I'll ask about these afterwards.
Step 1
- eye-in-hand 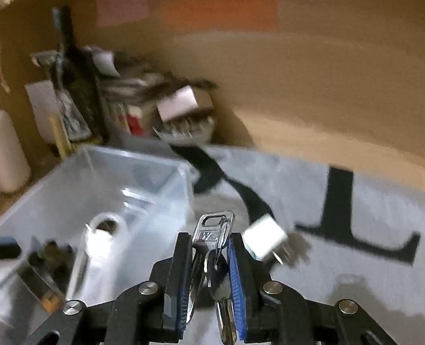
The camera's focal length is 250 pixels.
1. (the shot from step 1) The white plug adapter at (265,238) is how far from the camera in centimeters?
22.8 cm
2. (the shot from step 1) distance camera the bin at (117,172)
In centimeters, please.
30.5 cm
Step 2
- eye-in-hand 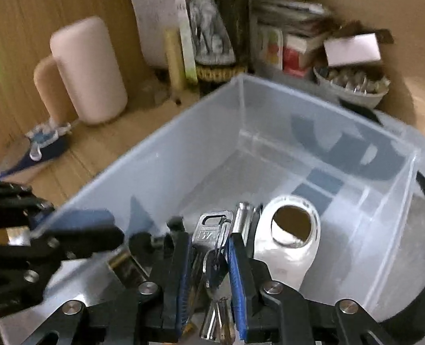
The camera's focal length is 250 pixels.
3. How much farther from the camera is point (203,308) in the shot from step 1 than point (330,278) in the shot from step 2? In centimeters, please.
4.8 cm
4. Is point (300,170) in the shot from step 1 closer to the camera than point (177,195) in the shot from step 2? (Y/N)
N
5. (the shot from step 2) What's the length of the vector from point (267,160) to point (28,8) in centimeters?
37.2 cm
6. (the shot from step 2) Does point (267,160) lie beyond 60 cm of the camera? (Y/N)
N
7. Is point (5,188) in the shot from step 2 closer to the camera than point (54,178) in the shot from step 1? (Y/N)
Y
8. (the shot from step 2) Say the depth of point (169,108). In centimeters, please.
34.4 cm
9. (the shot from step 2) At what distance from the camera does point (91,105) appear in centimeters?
30.9 cm
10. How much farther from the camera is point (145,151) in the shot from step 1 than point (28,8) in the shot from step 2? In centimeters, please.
19.5 cm
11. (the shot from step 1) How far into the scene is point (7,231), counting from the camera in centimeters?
19.6 cm
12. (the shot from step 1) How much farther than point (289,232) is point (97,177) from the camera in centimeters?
5.7 cm
